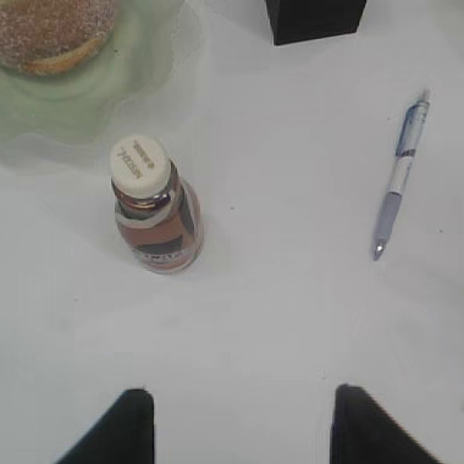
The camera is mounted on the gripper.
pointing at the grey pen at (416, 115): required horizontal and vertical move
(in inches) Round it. right by 6 and up by 1
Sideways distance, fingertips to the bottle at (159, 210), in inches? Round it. left by 2
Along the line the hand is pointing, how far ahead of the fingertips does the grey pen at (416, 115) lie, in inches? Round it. 16
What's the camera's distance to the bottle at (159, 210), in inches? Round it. 14
